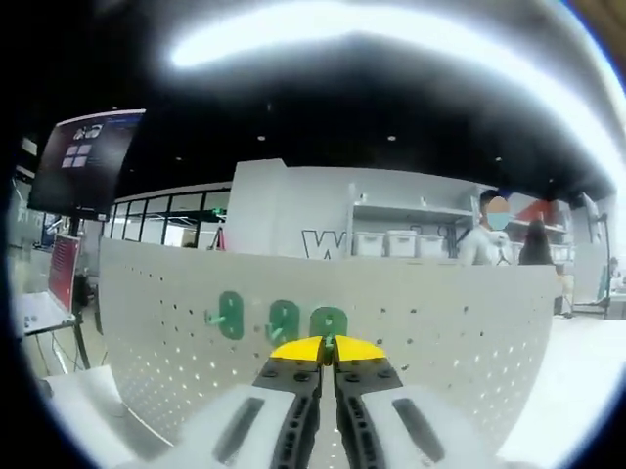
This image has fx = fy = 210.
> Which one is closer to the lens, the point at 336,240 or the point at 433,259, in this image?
The point at 433,259
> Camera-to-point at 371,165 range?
9.4 feet
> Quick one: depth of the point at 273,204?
9.0 feet
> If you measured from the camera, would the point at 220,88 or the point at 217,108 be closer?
The point at 220,88
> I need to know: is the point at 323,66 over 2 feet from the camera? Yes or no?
Yes
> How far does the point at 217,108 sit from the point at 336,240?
7.5 feet
